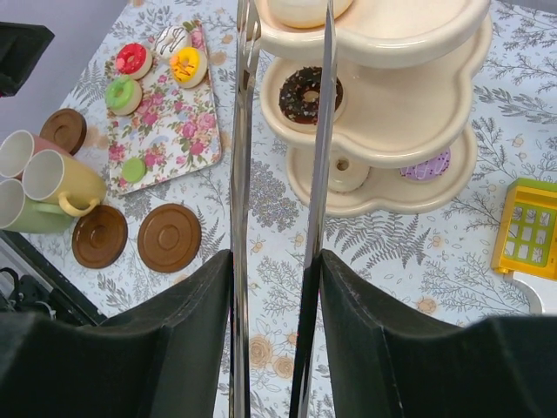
The gap from the gripper tips to the chocolate donut @ (298,99) is around 23.6 cm.
